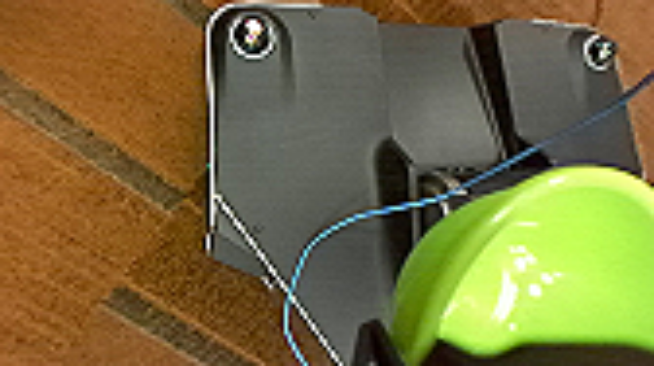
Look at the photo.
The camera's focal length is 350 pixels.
Prompt: Which would the camera see as farther away: the surface at (177, 153) or the surface at (270, 33)?
Response: The surface at (177, 153).

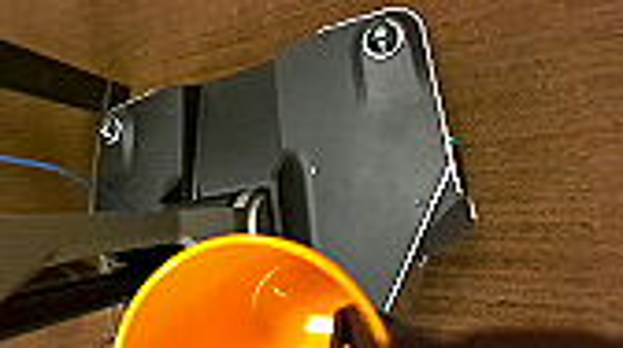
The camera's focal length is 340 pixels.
Prompt: Which would the camera see as farther away: the surface at (168, 268) or the surface at (194, 138)?
Response: The surface at (194, 138).

